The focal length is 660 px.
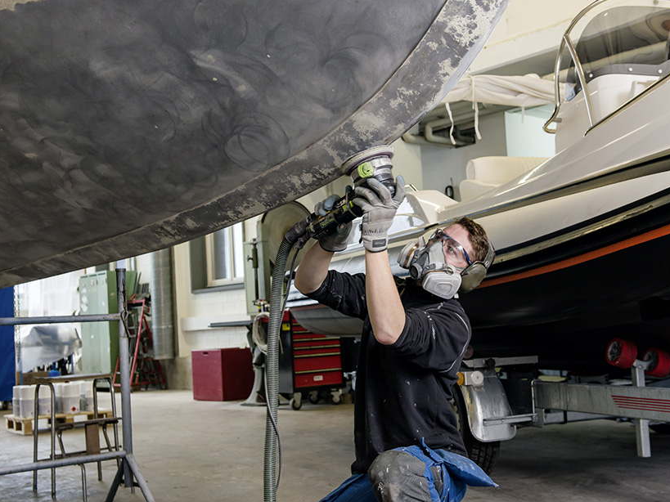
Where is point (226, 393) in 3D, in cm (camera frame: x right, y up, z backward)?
(-137, -180, -829)

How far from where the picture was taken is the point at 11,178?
128cm

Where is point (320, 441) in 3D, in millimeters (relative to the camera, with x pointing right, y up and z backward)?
(-110, -1417, -4903)

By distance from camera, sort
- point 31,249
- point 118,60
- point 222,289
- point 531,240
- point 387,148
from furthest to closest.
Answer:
point 222,289 → point 531,240 → point 31,249 → point 387,148 → point 118,60

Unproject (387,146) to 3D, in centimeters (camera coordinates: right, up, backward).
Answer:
(10, 19, -122)

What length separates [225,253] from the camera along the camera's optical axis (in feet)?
36.4

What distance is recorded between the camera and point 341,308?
6.08ft

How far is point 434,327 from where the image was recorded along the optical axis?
157 cm

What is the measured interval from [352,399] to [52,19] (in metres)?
7.05

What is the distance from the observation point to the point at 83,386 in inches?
214

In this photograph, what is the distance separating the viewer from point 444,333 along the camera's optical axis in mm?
1581

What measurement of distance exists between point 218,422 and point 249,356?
2395 millimetres

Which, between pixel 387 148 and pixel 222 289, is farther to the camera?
pixel 222 289

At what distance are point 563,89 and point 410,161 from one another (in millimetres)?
5147

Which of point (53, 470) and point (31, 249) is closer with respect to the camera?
point (31, 249)

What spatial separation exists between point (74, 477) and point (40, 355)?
21.7ft

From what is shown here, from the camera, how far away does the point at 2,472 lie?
107 inches

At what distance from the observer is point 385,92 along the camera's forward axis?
111 centimetres

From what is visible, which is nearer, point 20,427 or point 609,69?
point 609,69

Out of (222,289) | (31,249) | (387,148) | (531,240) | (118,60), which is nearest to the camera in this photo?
(118,60)

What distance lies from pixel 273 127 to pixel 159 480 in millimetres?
3300

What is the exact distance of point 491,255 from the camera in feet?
6.03

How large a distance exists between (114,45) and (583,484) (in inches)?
125
